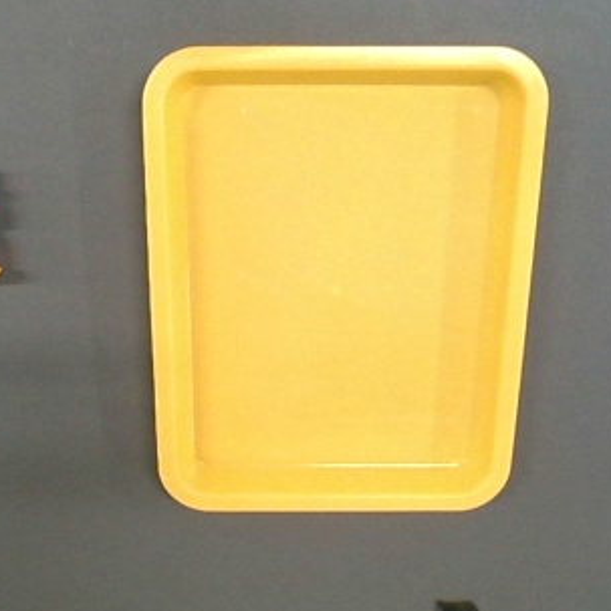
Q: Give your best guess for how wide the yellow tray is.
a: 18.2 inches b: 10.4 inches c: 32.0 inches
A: b
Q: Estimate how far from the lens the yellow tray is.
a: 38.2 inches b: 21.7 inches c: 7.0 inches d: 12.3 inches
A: b
